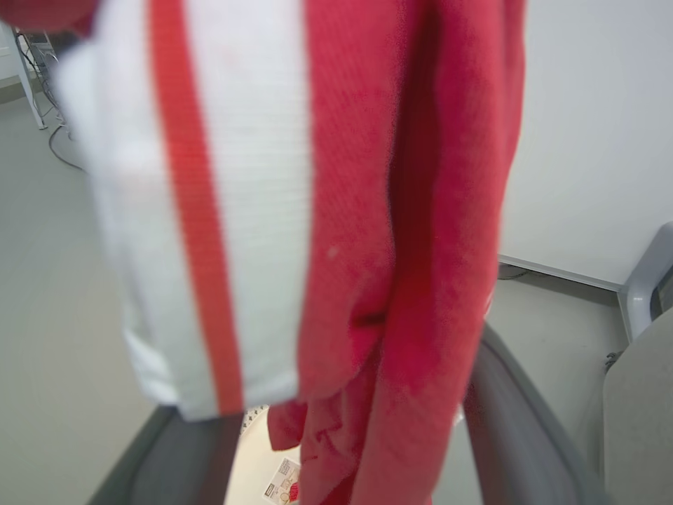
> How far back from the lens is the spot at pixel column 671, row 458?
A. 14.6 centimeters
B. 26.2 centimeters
B. 26.2 centimeters
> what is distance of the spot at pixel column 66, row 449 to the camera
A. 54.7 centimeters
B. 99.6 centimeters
A. 54.7 centimeters
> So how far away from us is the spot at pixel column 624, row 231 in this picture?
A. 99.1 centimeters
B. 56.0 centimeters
B. 56.0 centimeters
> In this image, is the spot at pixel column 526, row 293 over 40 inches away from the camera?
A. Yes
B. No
B. No
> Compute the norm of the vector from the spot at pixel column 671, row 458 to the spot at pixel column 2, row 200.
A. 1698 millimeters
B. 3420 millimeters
A. 1698 millimeters
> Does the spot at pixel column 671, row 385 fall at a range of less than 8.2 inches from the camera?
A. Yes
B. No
B. No
